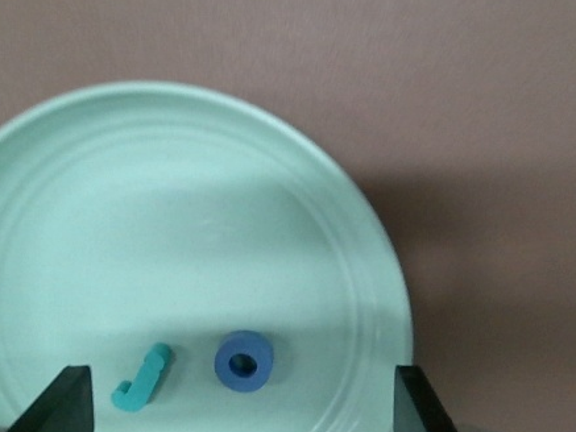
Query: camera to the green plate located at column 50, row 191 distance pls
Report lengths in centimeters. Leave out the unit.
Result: 20.7
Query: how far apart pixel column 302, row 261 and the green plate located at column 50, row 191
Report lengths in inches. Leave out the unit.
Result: 4.2
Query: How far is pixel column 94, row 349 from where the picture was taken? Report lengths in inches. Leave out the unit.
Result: 8.8
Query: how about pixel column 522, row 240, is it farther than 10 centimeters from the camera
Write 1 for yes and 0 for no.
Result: 1
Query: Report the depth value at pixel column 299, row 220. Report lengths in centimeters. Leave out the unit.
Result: 20.1
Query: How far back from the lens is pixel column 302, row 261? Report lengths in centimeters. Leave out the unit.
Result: 20.6
